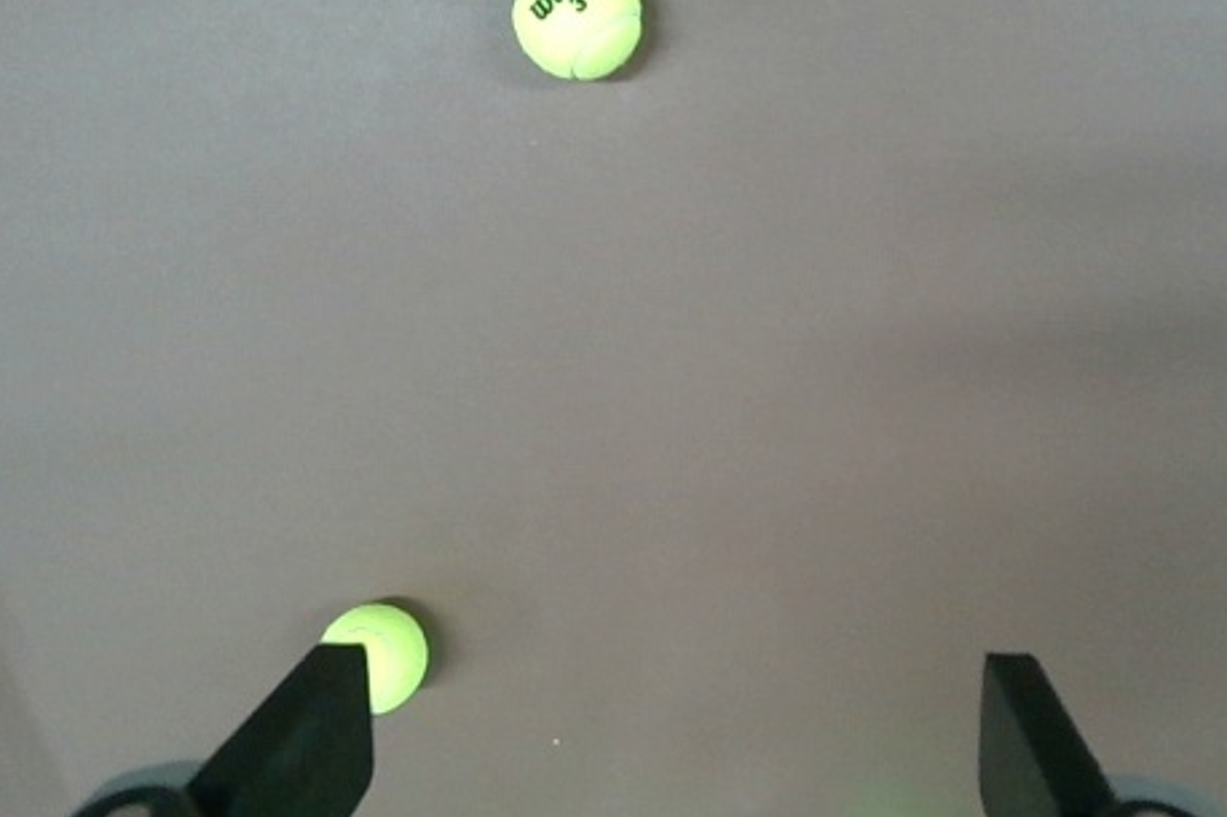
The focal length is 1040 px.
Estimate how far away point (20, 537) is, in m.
0.677
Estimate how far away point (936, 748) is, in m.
0.700
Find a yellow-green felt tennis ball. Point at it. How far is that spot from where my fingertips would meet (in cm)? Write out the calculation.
Where the fingertips would meet: pixel (677, 712), depth ≈ 16.4 cm
Yellow-green felt tennis ball: pixel (397, 654), depth ≈ 64.3 cm
Forward = object depth − fingertip depth = 64.3 − 16.4 = 47.9 cm
Right of the fingertips ≈ -20.4 cm
Down from the fingertips ≈ 14.6 cm
Distance = √(forward² + right² + down²) = √(47.9² + (-20.4)² + 14.6²) = 54.1 cm
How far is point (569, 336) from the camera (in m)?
0.639
